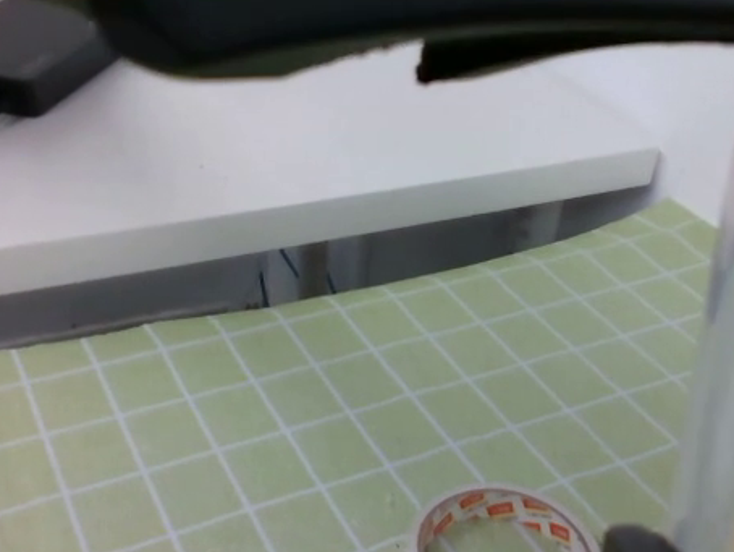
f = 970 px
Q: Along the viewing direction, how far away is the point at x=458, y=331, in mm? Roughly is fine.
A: 608
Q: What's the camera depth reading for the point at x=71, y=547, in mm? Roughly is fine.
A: 451
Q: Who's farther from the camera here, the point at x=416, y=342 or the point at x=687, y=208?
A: point at x=687, y=208
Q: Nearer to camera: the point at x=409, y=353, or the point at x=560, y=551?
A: point at x=560, y=551
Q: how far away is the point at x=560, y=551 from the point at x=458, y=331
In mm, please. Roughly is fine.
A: 177
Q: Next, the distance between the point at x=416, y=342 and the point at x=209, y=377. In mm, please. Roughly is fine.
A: 128
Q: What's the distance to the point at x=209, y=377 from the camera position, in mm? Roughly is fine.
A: 558
